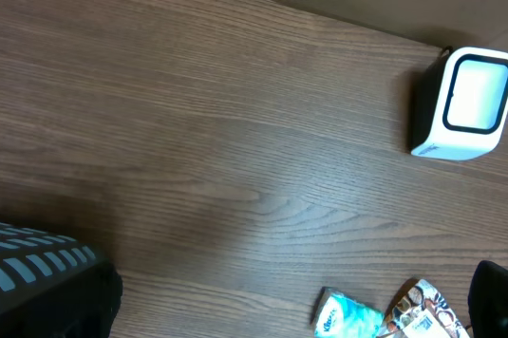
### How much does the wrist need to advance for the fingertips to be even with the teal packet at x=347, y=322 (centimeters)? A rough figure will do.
17

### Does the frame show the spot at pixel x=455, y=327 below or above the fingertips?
Below

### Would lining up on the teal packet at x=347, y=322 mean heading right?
Yes

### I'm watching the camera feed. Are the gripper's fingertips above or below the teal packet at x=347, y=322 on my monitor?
Above

